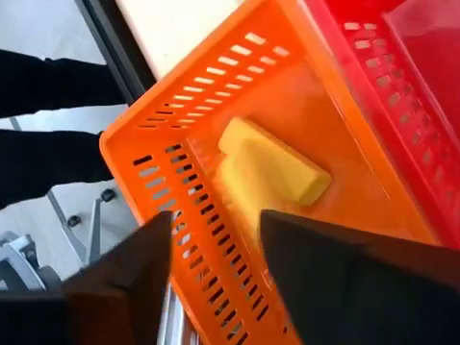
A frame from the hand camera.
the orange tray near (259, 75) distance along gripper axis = 0.067 m.
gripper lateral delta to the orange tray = 0.024 m to the right.
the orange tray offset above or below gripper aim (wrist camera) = 0.046 m up.
